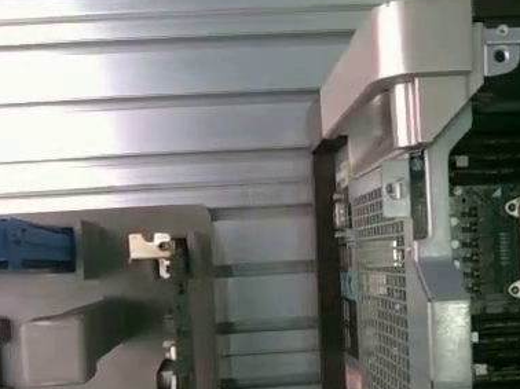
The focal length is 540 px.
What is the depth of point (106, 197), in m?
0.377
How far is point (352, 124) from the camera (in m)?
0.303
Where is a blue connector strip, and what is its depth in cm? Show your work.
Pixel: (11, 242)
Edge pixels: (20, 269), (22, 221)
Apparent span = √((22 - 20)² + (269 - 221)²) = 48 px
Actual span ≈ 2.3 cm
Distance from the camera = focal length · actual span / apparent span = 540 · 2.3 / 48 = 25.9 cm
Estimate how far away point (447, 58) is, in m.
0.211
